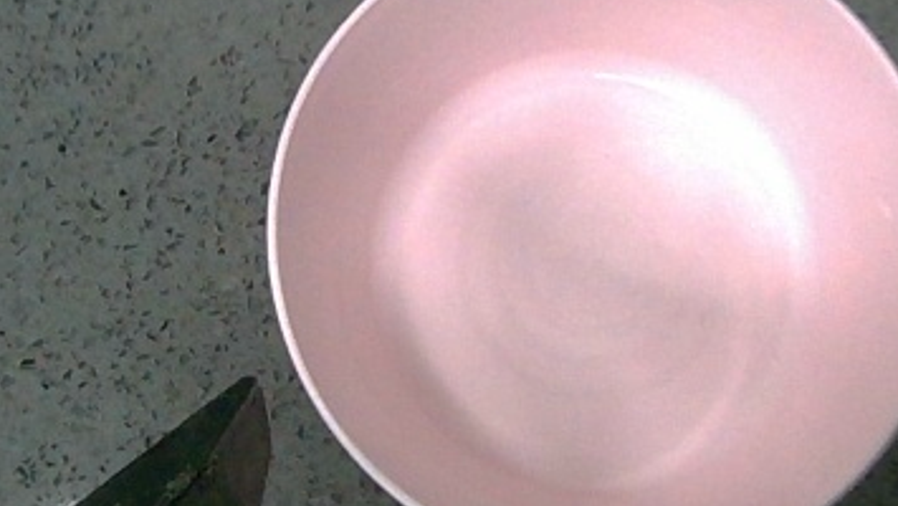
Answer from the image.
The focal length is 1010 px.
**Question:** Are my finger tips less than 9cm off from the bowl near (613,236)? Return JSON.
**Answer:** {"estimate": false}

